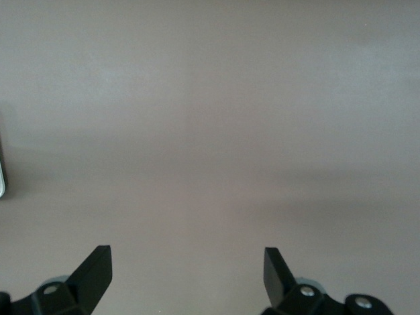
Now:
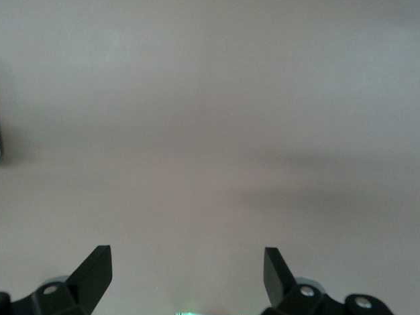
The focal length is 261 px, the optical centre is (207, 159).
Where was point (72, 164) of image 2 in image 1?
[72, 193]
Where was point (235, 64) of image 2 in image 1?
[216, 89]
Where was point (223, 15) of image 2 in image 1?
[201, 47]
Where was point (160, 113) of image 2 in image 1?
[151, 139]
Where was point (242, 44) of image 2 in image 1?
[221, 70]
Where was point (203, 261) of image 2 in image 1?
[203, 279]
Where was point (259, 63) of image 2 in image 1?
[239, 86]
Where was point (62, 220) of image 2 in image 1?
[65, 248]
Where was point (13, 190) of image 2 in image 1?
[17, 221]
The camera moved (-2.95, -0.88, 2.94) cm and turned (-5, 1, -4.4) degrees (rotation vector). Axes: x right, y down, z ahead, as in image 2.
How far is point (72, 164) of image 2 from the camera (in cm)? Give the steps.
In image 1: (72, 193)
Lens distortion: small
Without the rotation = (72, 193) rotated by (5, -1, 4.4) degrees = (66, 160)
Disparity in x = 66 - 72 = -6 px, too small to triangulate
Estimated depth ≈ 54.9 cm
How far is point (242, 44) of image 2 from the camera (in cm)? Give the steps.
In image 1: (221, 70)
Lens distortion: small
Without the rotation = (221, 70) rotated by (5, -1, 4.4) degrees = (225, 45)
Disparity in x = 225 - 242 = -17 px
Pixels from centre = 225 - 207 = 18 px
Depth = (focal length * move right - pixels from centre * move ahead) / disparity = (261 * (-2.95) - 18 * 2.94) / (-17) = (-769.95 - 52.92) / (-17) = -822.87 / (-17) = 48.4 cm
